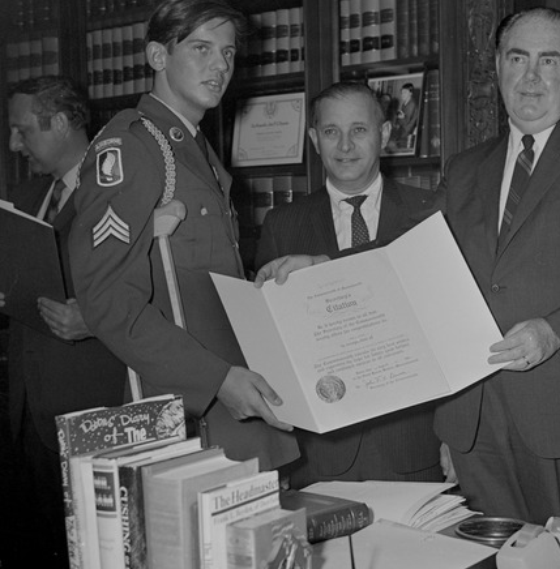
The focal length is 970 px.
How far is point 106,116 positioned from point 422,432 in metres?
0.89

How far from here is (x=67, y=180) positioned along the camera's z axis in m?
1.94

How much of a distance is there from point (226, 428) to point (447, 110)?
87 centimetres

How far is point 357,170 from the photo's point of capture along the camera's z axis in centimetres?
206

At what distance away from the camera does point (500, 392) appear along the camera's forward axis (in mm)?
1926

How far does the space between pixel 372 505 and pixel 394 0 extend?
125 cm

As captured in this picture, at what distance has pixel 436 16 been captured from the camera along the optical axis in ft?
7.45

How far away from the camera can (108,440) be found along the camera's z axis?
4.96 feet

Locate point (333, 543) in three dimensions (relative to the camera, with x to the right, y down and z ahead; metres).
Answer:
(0.08, 0.39, 1.47)

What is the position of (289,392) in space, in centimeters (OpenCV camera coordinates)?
(2, 20, 184)

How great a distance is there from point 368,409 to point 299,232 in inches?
16.8

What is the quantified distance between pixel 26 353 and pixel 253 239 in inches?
19.7

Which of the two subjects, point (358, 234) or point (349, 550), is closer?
point (349, 550)

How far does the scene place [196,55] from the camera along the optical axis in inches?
78.7

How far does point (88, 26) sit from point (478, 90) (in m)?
0.86

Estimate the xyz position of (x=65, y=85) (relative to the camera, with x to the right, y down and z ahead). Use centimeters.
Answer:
(-42, -39, 198)

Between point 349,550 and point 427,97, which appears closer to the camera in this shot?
point 349,550

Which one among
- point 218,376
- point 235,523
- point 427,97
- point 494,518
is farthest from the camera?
point 427,97

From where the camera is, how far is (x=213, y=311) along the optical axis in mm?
1891

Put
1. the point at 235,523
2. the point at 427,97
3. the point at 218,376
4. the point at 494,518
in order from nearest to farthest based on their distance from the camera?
the point at 235,523 → the point at 494,518 → the point at 218,376 → the point at 427,97

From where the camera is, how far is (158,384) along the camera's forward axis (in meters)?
1.91

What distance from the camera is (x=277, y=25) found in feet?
6.75

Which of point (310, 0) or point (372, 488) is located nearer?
point (372, 488)
